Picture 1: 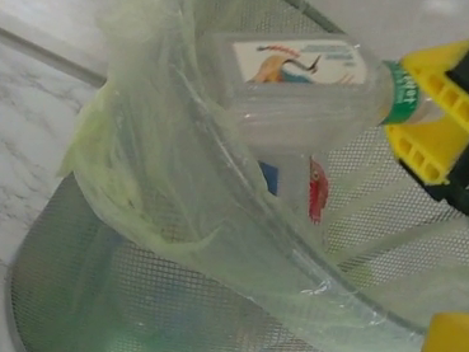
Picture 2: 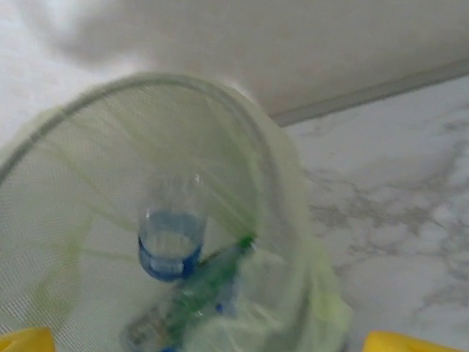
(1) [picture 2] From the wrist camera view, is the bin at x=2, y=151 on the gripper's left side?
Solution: yep
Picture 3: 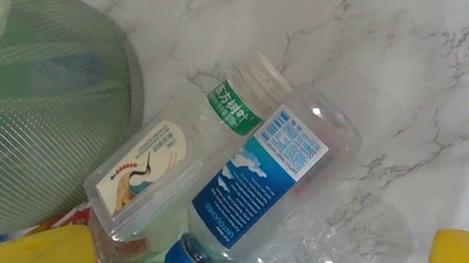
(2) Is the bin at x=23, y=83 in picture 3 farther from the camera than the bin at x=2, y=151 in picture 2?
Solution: nope
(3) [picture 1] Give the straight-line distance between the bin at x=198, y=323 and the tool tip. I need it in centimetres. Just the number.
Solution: 16.7
